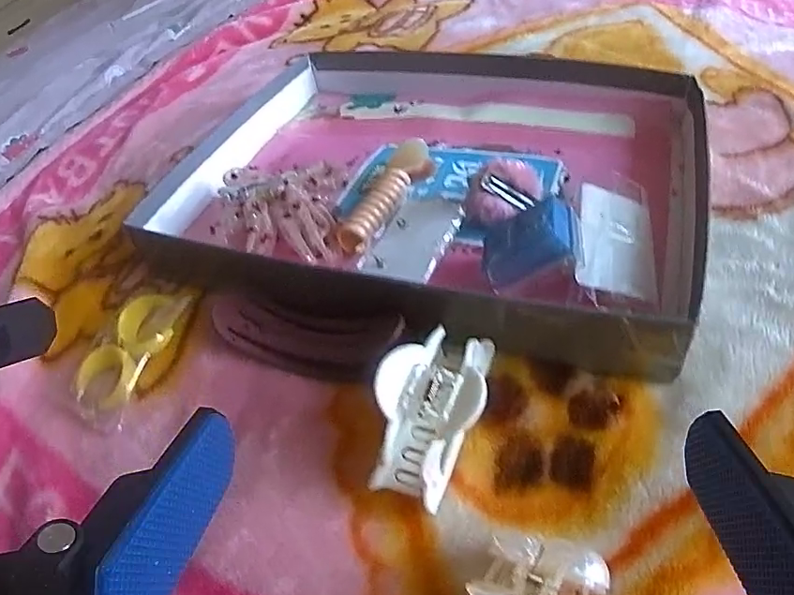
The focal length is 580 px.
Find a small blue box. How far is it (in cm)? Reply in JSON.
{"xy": [534, 242], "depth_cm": 25.0}
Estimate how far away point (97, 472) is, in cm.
22.3
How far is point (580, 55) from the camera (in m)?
0.480
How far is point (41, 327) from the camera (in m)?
0.146
